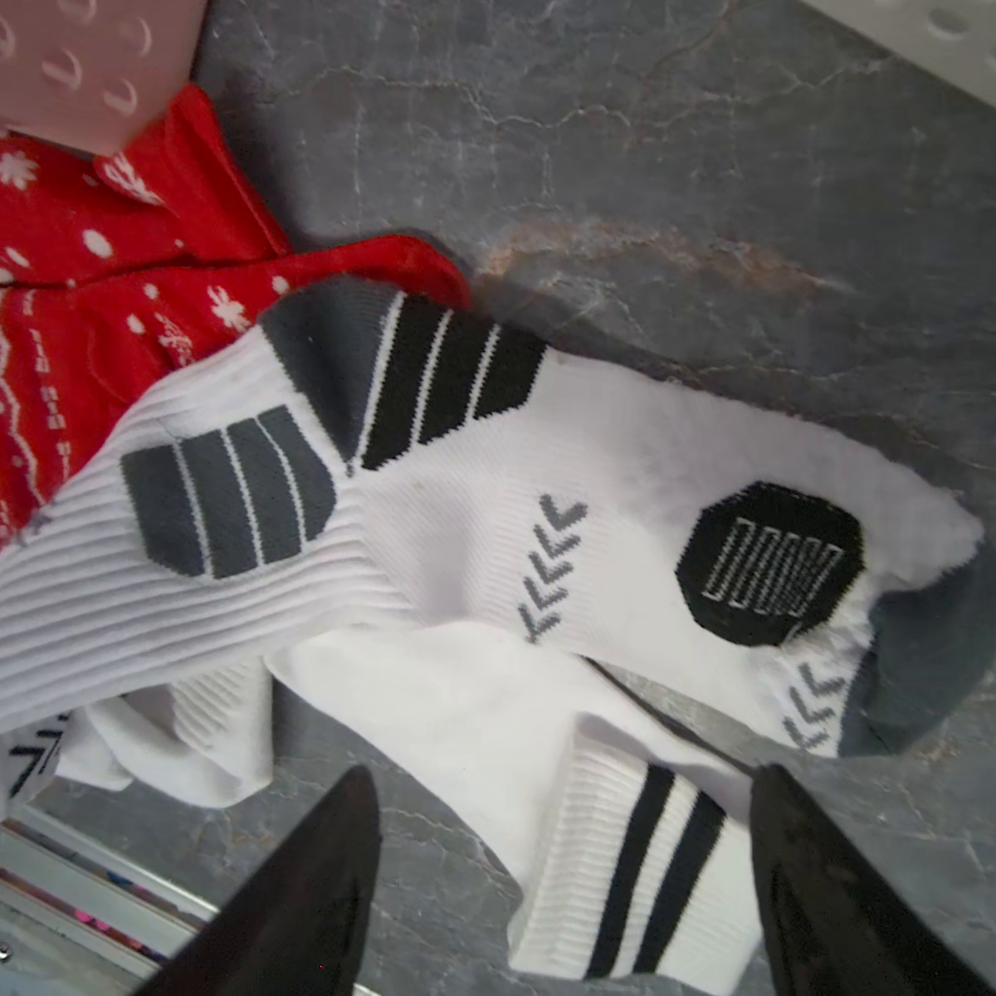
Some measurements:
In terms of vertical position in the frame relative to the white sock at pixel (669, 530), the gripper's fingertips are further down.
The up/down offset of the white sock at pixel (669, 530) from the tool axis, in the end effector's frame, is 0.009 meters up.
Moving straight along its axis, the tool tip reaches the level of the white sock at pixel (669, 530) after 0.070 meters.
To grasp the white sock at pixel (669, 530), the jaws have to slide right.
